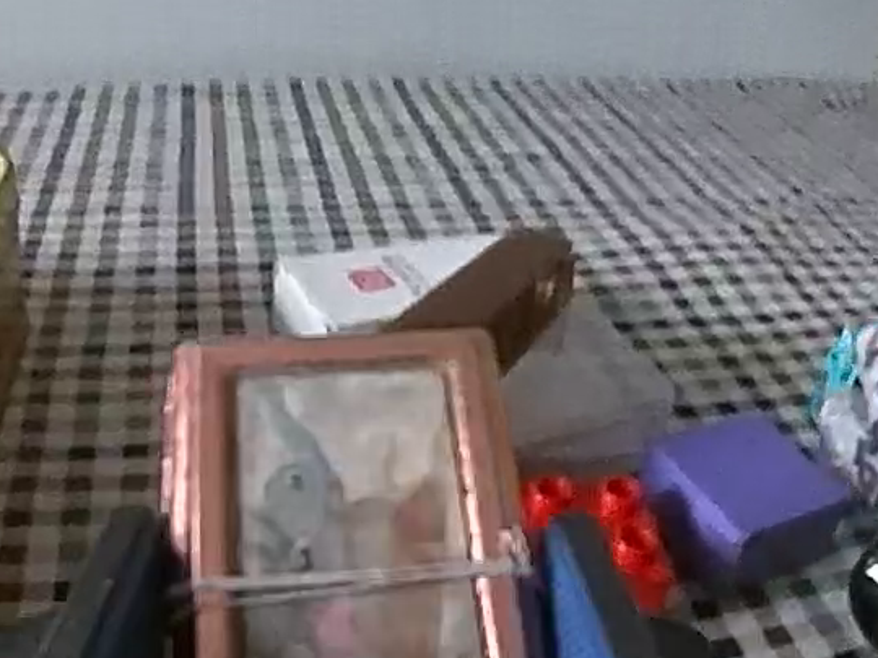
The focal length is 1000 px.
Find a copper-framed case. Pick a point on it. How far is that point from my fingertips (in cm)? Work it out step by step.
Where the fingertips would meet: at (348, 544), depth ≈ 13.1 cm
Copper-framed case: at (247, 410), depth ≈ 12.0 cm
Ahead = object depth − fingertip depth = 12.0 − 13.1 = -1.1 cm
Right of the fingertips ≈ -1.2 cm
Down from the fingertips ≈ -2.0 cm
Distance = √(ahead² + right² + down²) = √((-1.1)² + (-1.2)² + (-2.0)²) = 2.6 cm
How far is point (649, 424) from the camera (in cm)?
23.3
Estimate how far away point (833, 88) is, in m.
0.602
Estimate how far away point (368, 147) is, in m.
0.435
